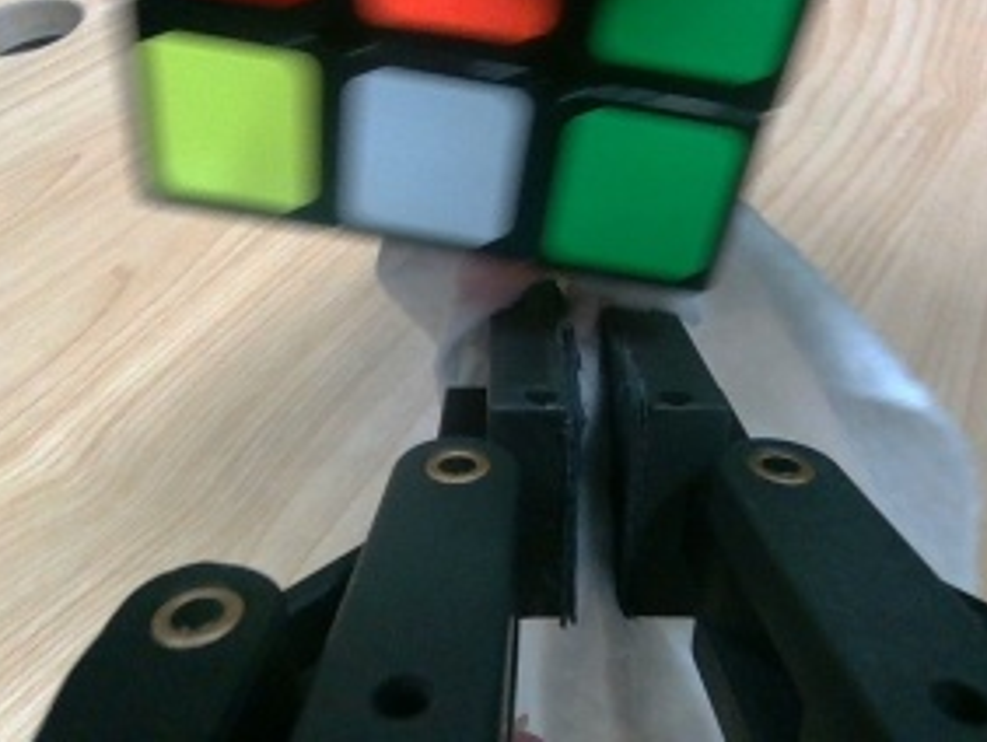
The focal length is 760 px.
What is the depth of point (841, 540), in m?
0.06
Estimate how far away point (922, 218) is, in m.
0.22
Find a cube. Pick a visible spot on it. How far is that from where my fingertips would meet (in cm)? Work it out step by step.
Where the fingertips would meet: at (573, 366), depth ≈ 11.2 cm
Cube: at (460, 78), depth ≈ 10.1 cm
Forward = object depth - fingertip depth = 10.1 - 11.2 = -1.1 cm
Right of the fingertips ≈ -1.6 cm
Down from the fingertips ≈ -3.9 cm
Total distance = sqrt(forward^2 + right^2 + down^2) = sqrt((-1.1)^2 + (-1.6)^2 + (-3.9)^2) = 4.4 cm
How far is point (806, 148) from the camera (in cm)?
24.4
